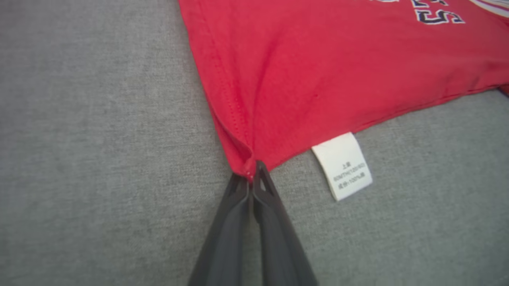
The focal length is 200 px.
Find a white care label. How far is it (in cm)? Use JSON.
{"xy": [342, 166], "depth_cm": 10.5}
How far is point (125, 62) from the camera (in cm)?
10.9
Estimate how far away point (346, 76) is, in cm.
12.3
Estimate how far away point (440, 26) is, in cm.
15.5
